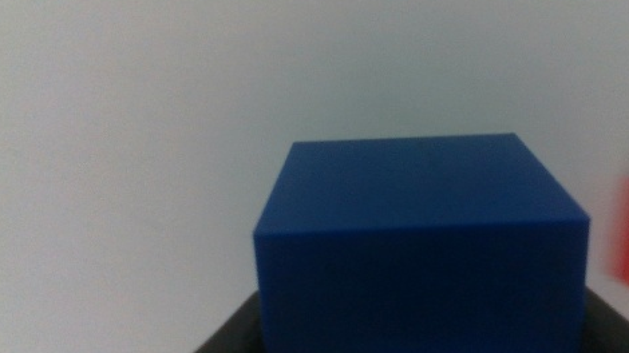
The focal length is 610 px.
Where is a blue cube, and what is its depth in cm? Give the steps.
Pixel: (422, 230)
Edge pixels: (258, 276), (584, 276)
Apparent span = 584 - 258 = 326 px
Physical span ≈ 5.6 cm
Distance = focal length × physical span / apparent span = 610 × 5.6 / 326 = 10.5 cm
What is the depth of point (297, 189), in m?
0.131
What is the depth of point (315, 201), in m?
0.119
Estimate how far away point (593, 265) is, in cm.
29.7
